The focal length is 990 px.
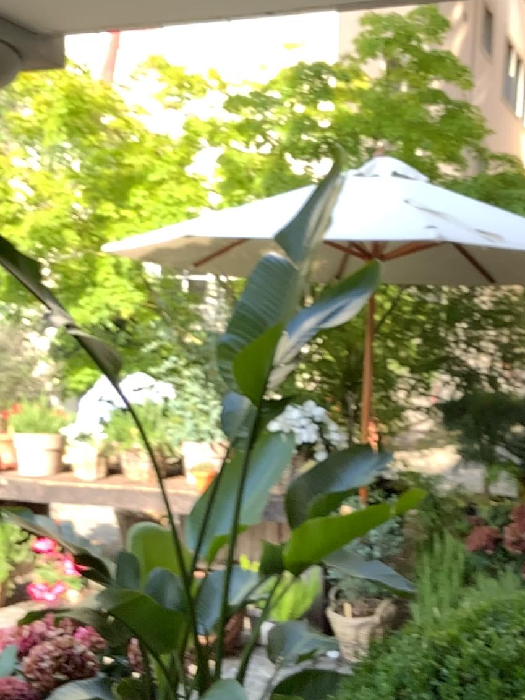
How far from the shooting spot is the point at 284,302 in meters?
2.43

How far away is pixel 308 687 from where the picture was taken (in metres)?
2.21

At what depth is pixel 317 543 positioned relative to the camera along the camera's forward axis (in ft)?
6.84

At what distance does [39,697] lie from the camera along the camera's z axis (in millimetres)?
2561

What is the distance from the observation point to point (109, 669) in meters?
2.41

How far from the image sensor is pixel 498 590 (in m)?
2.13

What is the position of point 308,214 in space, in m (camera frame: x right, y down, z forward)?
(0.11, -0.31, 2.32)

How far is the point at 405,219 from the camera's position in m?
3.64

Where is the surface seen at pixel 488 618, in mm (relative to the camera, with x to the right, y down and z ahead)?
(463, 548, 1977)

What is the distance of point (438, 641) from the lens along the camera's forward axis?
6.17 ft

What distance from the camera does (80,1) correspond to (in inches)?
77.4
